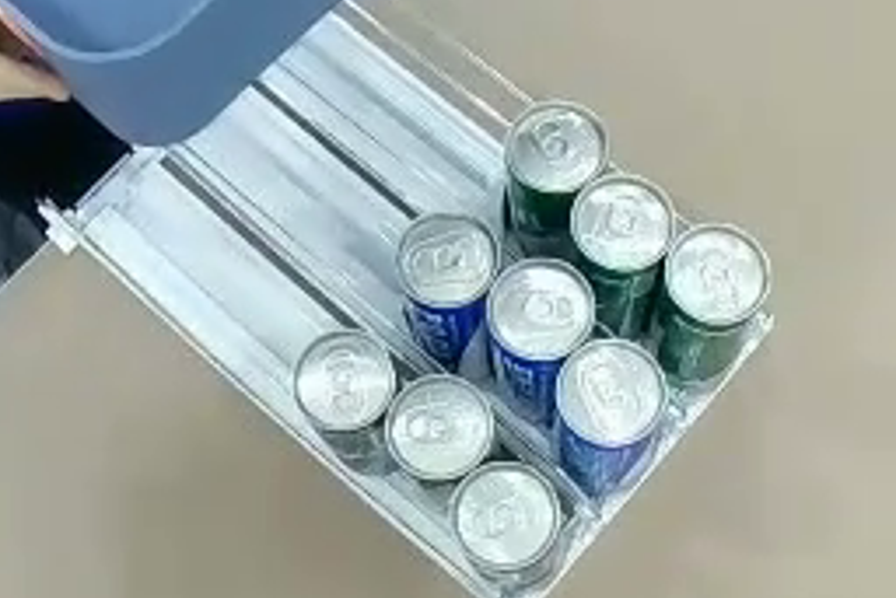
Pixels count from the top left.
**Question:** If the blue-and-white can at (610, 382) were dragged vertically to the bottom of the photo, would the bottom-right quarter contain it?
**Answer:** Yes.

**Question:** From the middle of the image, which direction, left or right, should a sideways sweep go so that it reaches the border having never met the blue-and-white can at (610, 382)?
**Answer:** Left.

